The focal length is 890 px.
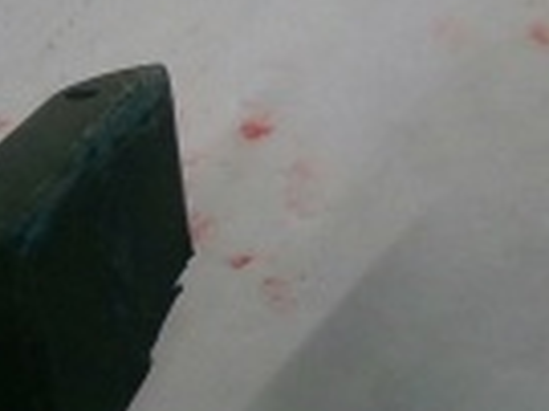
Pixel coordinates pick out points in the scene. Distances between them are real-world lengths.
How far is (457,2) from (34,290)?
0.277 ft

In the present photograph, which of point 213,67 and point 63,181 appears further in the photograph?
point 213,67

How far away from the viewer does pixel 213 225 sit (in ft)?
0.430

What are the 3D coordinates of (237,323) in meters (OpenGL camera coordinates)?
(-0.004, -0.016, -0.123)

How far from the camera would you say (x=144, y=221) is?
100 millimetres

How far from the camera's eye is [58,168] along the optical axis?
0.280 feet

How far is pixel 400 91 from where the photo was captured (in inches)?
5.19

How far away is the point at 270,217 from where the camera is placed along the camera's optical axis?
12.9cm

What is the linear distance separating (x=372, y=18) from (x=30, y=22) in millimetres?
58

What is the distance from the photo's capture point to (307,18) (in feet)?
0.467

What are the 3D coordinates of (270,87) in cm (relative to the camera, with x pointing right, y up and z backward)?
(0.0, 1.8, -13.8)

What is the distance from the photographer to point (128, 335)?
94 mm

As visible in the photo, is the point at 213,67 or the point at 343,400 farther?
the point at 213,67

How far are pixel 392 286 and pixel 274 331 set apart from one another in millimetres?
17

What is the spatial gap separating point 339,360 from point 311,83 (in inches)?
1.72

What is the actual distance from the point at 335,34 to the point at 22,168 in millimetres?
66

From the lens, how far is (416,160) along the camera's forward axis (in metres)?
0.126

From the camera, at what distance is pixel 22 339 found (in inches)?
3.11

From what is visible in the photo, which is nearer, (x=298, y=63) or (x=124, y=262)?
(x=124, y=262)

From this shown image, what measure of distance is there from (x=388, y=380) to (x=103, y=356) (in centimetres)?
4.0

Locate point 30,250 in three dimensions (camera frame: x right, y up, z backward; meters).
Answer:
(-0.019, -0.004, -0.077)

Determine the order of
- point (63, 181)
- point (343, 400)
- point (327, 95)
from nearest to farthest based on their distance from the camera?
point (63, 181) < point (343, 400) < point (327, 95)

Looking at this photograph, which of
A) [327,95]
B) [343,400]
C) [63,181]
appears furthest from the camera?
[327,95]
